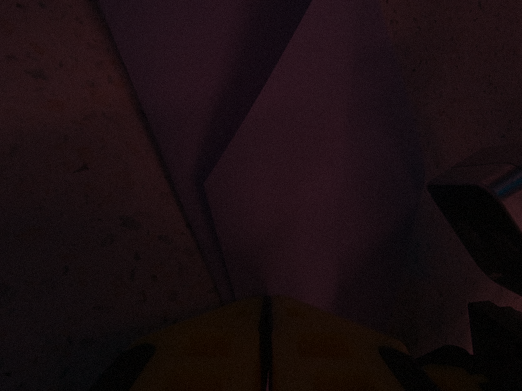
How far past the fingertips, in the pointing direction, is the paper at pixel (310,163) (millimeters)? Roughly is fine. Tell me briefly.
26 mm in the pointing direction.

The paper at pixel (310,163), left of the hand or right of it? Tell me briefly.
Easy: right.

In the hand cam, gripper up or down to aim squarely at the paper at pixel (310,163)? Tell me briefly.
Up, in the image.

